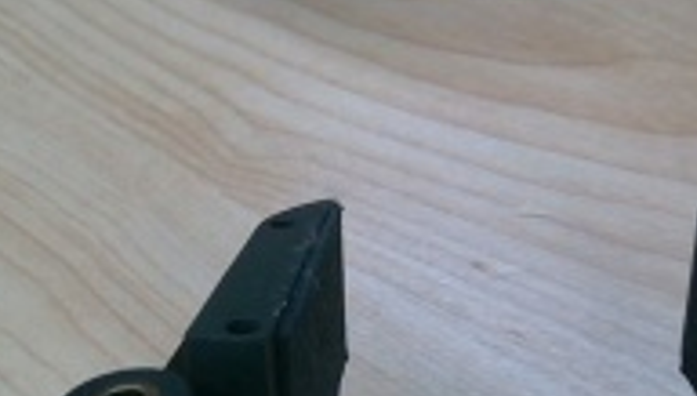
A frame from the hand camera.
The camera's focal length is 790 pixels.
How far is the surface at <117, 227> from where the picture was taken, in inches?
That's 6.9 inches.
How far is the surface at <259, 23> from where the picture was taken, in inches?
That's 8.2 inches.
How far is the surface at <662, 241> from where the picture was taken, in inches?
That's 5.9 inches.
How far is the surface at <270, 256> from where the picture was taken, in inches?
That's 3.6 inches.
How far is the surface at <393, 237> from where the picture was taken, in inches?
That's 6.3 inches.
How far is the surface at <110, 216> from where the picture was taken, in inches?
That's 7.0 inches.
